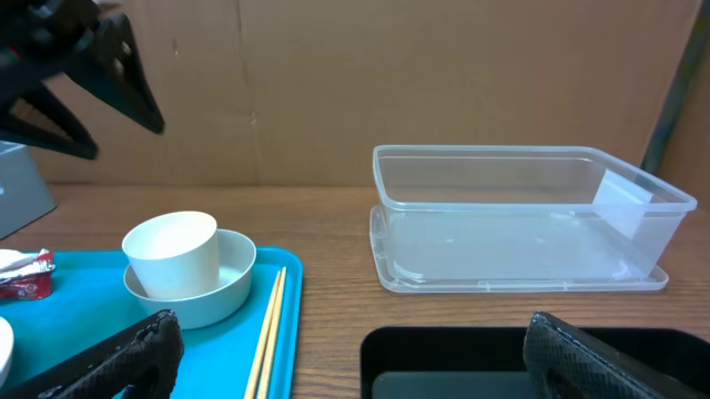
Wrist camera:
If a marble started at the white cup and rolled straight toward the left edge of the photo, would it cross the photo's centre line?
no
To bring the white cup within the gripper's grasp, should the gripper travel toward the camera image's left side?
yes
